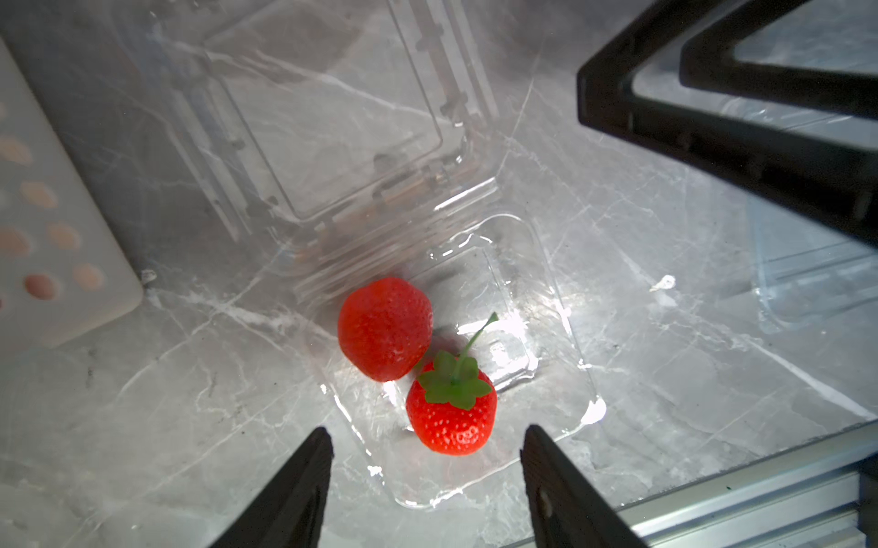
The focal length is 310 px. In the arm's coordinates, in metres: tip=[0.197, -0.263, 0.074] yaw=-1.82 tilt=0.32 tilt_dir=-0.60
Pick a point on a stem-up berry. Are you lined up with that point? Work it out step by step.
Stem-up berry: at (451, 413)
Going straight down, the gripper lands at: (422, 385)
Error right in the picture ≈ 0.011 m
Error up in the picture ≈ -0.008 m
Picture right, in the arm's axes = (cos(yaw), sin(yaw)) = (cos(-1.82), sin(-1.82)) = (-0.247, -0.969)
Picture up, in the arm's axes = (-sin(yaw), cos(yaw)) = (0.969, -0.247)
Move = error right × picture right + error up × picture up = 0.011 × (-0.247, -0.969) + (-0.008) × (0.969, -0.247) = (-0.010, -0.009) m
New position = tip + move = (0.197, -0.263) + (-0.010, -0.009) = (0.187, -0.272) m
Distance to move = √((-0.010)² + (-0.009)²) = 0.013 m
Lined up (within 0.02 m)? 0.013 < 0.02, so yes
